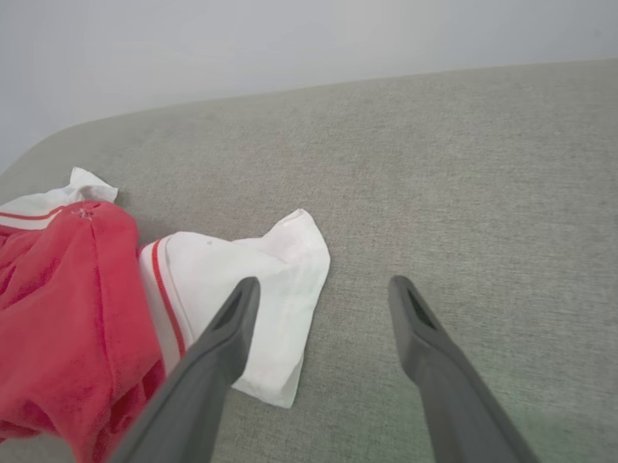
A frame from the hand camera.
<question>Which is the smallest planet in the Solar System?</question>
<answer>Mercury is the smallest planet in the Solar System.</answer>
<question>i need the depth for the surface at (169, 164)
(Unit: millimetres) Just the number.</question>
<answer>333</answer>
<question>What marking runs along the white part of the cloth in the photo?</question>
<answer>A red stripe</answer>
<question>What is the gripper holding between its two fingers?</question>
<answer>Nothing</answer>
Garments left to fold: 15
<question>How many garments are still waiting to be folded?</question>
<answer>There are 15 garments left to fold.</answer>
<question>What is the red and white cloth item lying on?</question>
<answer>It is lying on a grey surface.</answer>
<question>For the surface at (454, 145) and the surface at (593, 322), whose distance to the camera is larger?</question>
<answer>surface at (454, 145)</answer>
